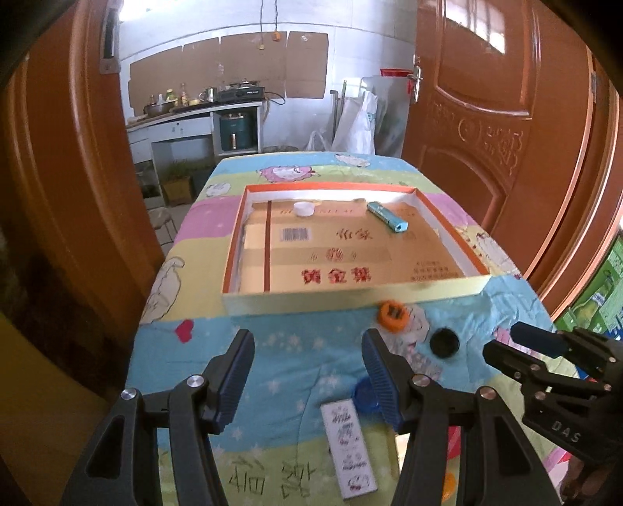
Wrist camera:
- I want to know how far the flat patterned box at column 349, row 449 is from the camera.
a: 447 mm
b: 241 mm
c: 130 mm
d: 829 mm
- c
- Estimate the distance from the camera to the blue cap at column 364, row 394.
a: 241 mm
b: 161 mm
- b
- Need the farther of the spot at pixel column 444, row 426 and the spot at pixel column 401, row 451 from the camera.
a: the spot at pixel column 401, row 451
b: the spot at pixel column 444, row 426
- a
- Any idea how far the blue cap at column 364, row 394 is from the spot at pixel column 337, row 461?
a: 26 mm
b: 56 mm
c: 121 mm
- b
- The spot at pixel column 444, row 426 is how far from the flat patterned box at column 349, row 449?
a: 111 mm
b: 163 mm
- a
